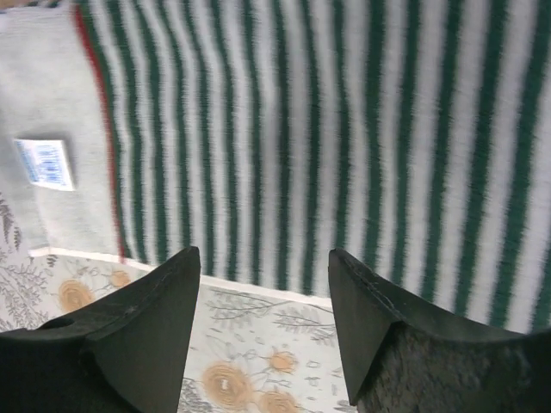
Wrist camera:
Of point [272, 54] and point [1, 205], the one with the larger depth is point [1, 205].
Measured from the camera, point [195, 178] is 0.235 meters away.
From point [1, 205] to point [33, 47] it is 0.154 meters.
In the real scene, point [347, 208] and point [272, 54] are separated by 0.094 meters, point to point.
